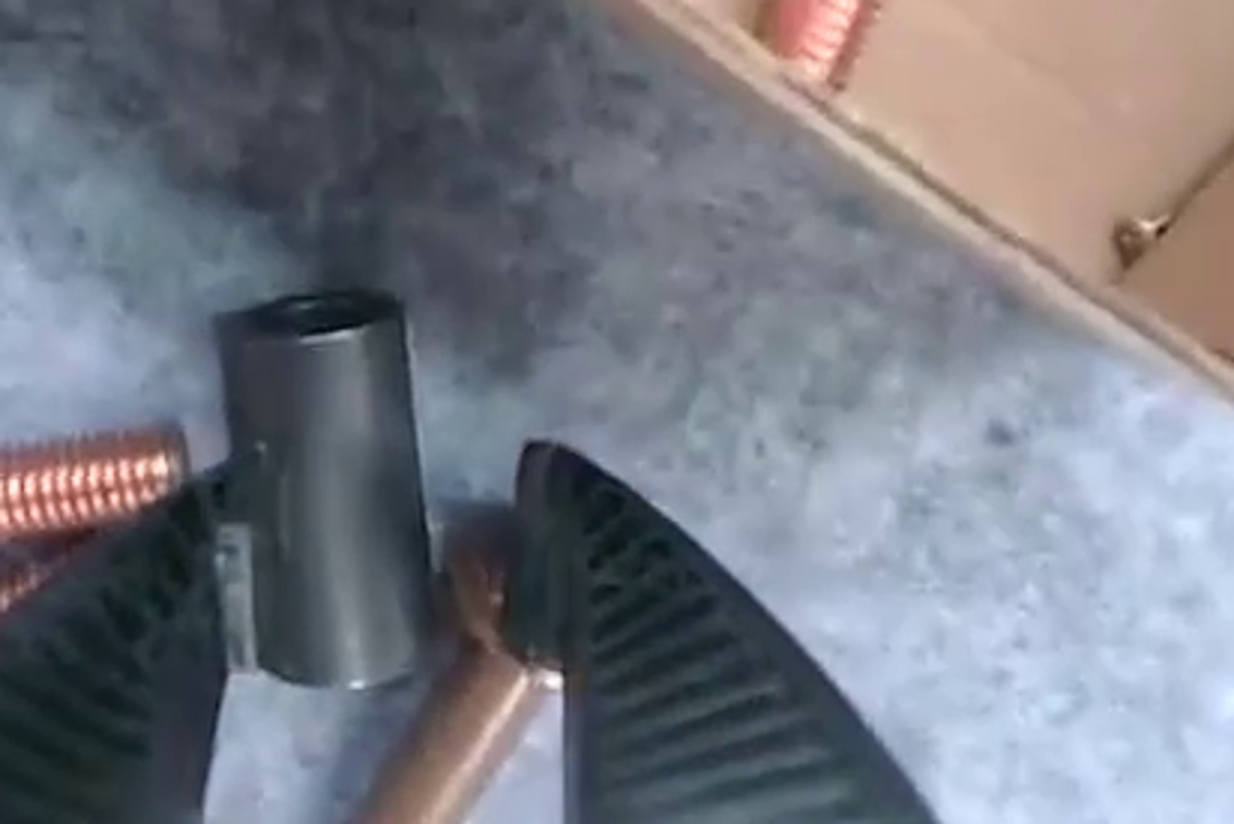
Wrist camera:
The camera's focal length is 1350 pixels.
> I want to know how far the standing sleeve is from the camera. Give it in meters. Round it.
0.11 m
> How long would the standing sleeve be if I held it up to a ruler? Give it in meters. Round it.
0.03 m
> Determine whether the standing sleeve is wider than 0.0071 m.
yes
